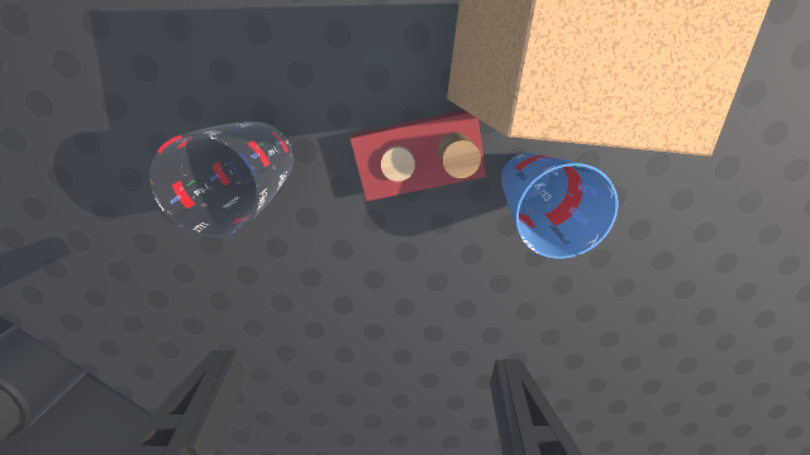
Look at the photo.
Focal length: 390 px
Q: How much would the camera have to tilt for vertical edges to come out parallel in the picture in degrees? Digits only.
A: 68
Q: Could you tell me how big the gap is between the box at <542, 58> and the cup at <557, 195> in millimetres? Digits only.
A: 24
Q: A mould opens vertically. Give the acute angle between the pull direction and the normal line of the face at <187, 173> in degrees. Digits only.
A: 88
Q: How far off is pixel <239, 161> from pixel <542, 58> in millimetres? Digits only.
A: 255
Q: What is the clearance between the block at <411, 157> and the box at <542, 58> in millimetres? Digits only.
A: 5
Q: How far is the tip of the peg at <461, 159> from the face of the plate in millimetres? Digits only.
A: 38
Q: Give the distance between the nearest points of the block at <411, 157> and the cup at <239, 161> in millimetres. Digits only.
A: 48
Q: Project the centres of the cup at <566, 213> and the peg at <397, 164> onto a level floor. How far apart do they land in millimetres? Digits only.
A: 103
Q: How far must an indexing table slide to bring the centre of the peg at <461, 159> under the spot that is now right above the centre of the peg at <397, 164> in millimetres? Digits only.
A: 42
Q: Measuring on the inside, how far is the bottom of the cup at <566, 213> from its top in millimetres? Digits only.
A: 85
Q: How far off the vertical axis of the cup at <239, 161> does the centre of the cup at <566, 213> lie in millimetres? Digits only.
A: 212
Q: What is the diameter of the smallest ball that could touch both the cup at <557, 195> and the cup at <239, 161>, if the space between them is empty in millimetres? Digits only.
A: 151
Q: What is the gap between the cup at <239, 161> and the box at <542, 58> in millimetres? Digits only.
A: 121
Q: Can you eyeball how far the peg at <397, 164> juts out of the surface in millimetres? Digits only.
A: 9
